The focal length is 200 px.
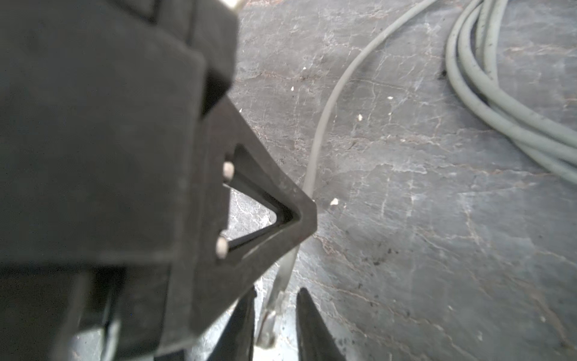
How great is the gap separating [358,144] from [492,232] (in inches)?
3.55

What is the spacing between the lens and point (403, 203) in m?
0.133

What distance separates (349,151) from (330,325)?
0.113 m

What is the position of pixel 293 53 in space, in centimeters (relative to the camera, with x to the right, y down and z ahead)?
(1.7, -12.9, 21.7)

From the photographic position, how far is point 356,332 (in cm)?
11.9

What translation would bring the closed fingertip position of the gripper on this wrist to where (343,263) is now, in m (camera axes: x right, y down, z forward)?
(0.045, 0.000, 0.039)

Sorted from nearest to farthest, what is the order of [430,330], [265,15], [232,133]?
[232,133], [430,330], [265,15]

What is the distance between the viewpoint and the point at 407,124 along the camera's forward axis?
0.149 metres

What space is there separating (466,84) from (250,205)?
18.2 cm

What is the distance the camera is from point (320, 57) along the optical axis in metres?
0.201

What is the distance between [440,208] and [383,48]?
13.7cm

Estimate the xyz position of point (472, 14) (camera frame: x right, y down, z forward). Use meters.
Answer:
(0.155, -0.124, 0.161)

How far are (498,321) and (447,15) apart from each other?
0.208 meters

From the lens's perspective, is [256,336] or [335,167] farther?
[335,167]

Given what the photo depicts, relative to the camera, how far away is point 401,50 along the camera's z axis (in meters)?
0.172

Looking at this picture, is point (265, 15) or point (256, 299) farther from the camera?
point (265, 15)

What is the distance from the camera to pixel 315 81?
19.3 cm

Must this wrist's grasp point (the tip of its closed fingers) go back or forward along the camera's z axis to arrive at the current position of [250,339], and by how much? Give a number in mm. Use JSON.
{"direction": "back", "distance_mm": 24}

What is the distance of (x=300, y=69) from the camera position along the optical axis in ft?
0.673

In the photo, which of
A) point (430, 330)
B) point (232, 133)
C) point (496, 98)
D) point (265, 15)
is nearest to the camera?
point (232, 133)

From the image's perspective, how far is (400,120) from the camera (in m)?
0.152

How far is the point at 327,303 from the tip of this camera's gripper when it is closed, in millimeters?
53

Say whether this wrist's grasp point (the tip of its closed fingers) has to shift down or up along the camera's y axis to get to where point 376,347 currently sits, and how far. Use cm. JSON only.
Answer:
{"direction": "down", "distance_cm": 3.7}

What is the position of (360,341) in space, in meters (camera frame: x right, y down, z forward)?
(0.049, 0.087, 0.117)

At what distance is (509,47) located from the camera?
0.143 meters

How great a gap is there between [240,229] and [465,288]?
14.6 centimetres

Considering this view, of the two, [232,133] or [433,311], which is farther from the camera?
[433,311]
